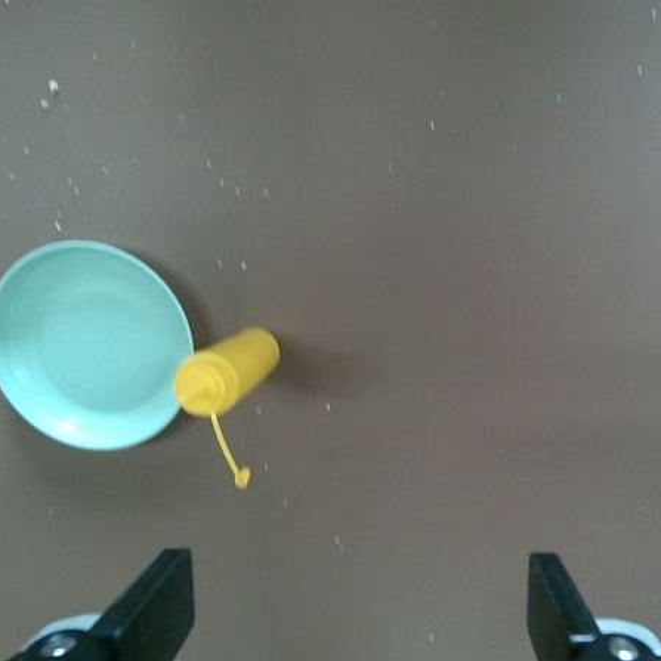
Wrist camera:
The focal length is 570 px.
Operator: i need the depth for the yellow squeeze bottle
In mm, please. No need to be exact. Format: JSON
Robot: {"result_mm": 417}
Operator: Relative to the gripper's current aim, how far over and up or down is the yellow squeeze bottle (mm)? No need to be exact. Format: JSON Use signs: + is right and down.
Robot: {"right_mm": -121, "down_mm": -19}
